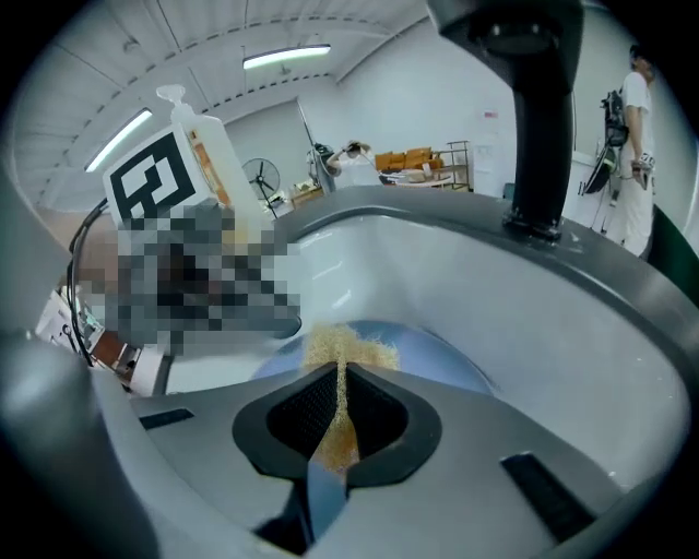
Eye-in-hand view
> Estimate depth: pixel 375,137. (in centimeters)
260.6 centimeters.
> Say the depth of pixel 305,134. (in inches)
102.1 inches.
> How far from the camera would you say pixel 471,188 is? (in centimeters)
182.0 centimeters.
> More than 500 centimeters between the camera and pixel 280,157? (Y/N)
N.
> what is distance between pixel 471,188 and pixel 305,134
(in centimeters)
311.2 centimeters.
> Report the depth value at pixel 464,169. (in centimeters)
170.9 centimeters.
